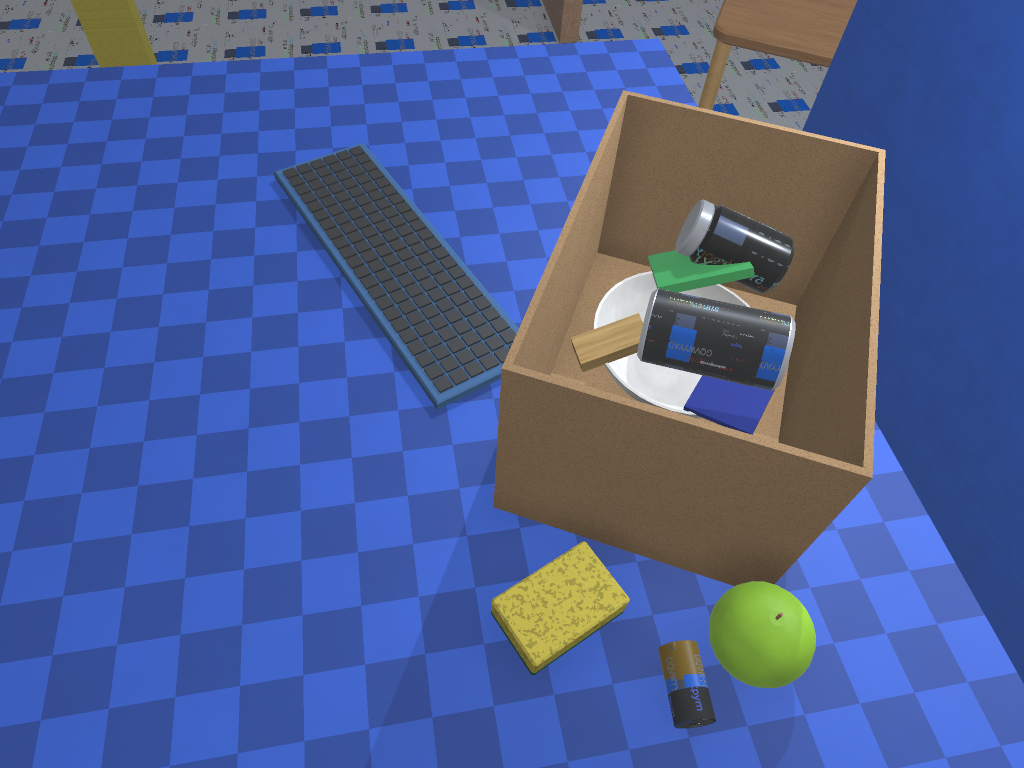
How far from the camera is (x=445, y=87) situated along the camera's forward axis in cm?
111.2

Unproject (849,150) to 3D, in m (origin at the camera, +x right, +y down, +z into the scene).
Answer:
(0.327, -0.226, 0.704)

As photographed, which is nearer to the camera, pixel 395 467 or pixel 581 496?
pixel 581 496

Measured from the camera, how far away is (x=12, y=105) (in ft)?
3.391

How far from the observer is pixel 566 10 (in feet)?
7.711

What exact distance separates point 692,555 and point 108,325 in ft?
2.185

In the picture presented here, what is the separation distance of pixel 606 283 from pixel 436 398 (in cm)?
26.7

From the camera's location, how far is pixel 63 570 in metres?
0.641

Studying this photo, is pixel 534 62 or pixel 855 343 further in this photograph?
pixel 534 62

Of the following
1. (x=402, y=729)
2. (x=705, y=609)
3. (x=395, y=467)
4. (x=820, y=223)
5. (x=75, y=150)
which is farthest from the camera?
(x=75, y=150)

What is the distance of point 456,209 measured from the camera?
3.110 ft

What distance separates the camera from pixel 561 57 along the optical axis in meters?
1.178

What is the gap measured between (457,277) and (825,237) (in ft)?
1.346

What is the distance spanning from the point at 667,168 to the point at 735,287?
0.598ft

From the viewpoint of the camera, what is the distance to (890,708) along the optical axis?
0.606 m

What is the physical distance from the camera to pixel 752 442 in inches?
19.41

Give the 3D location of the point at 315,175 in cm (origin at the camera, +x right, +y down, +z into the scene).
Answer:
(-25.7, -27.2, 94.8)
